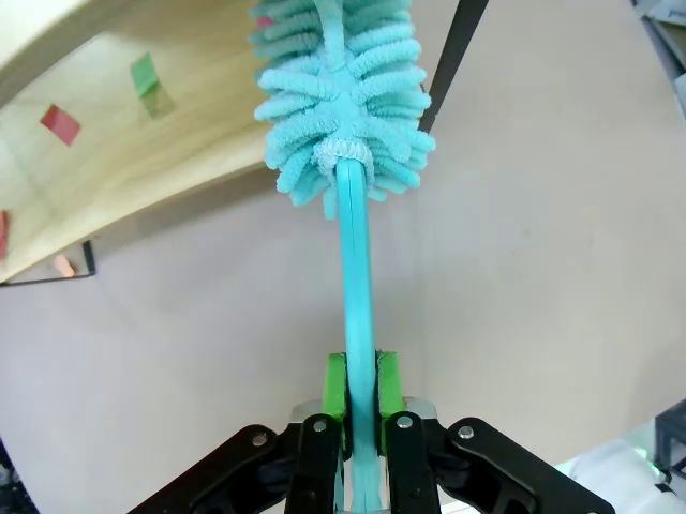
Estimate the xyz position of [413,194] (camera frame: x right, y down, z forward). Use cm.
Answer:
(6.6, -7.1, 38.9)

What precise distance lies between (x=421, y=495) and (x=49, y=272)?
0.54 m

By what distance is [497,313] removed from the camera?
388mm

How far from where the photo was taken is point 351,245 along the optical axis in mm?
122

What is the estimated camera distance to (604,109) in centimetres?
37.0

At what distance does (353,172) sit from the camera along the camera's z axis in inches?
4.71

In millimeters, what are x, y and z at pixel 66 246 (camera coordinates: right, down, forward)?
(-220, -14, 249)

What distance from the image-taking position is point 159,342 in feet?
1.35

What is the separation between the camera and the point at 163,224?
1.334ft

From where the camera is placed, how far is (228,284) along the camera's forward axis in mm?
404

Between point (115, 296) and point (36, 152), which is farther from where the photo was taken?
point (115, 296)

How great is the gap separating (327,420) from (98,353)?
449 mm

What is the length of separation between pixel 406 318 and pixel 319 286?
0.10 meters

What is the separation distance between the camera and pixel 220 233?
0.40 metres

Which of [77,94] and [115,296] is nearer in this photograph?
[77,94]

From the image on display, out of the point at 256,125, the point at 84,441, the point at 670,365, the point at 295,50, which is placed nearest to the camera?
the point at 295,50

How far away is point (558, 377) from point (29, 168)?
573mm
